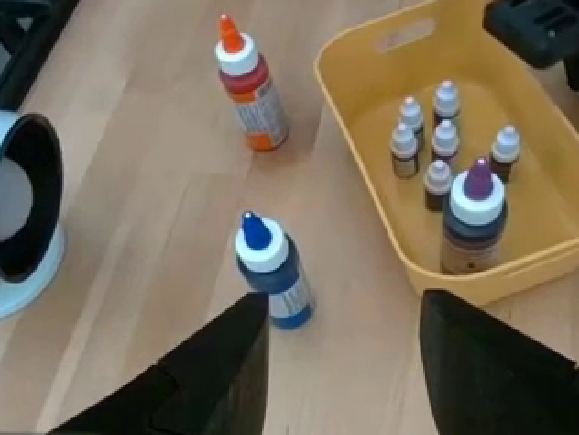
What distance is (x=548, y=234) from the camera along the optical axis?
390mm

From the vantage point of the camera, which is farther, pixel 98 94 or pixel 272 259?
pixel 98 94

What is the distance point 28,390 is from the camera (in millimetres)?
405

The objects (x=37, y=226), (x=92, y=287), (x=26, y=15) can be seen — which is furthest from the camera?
(x=26, y=15)

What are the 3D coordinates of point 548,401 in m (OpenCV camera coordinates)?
(0.029, 0.021, 0.066)

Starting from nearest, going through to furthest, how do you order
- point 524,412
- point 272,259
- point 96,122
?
1. point 524,412
2. point 272,259
3. point 96,122

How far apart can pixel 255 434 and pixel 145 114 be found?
1.534 ft

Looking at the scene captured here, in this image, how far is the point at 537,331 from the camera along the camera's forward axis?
36.3 cm

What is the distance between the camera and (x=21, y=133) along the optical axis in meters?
0.37

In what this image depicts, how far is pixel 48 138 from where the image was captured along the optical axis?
1.313 ft

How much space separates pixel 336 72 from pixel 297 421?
0.24 m

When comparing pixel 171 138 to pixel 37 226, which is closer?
pixel 37 226

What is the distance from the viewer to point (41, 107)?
1.802ft

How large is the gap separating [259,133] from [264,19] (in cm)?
16.0

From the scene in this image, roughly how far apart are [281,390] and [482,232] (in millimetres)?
159

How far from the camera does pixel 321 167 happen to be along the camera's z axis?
45.6 centimetres

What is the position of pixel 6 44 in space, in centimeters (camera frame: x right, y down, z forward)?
(-29.2, -17.8, 61.2)

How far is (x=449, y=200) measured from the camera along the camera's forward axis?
0.31 meters

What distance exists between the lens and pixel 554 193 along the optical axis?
40.2 cm

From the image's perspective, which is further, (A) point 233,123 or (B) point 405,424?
(A) point 233,123

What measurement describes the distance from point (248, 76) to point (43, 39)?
0.29 meters

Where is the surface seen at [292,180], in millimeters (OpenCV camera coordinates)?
(2, -28, 455)

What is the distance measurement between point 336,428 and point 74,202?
277 mm
